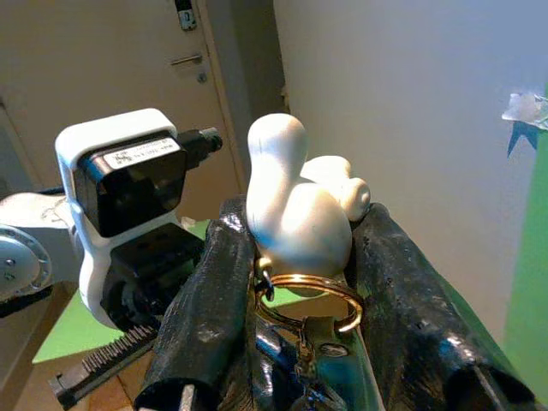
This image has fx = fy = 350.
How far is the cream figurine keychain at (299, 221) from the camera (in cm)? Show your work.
Actual size ~ 2.3 cm
Edge pixels: (248, 220), (349, 223)
Size in pixels = sqrt((349 - 248)**2 + (223 - 220)**2) = 101 px
Distance = focal length * actual size / size in pixels = 350 * 2.3 / 101 = 8.0 cm
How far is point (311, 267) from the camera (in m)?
0.077
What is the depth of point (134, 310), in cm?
16.3
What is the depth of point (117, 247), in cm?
16.5
